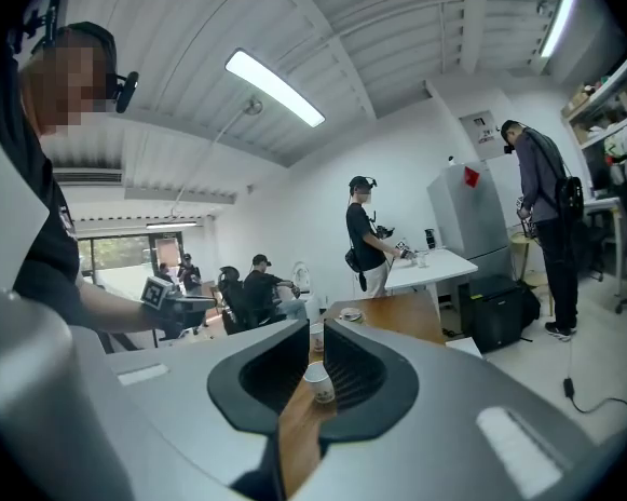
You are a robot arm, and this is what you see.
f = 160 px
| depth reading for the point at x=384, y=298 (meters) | 0.89 |
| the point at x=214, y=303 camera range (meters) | 0.38 |
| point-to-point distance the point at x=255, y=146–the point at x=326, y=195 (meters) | 1.36 |
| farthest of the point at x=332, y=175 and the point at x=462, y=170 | point at x=332, y=175 |
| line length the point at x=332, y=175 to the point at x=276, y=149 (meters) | 1.07 |
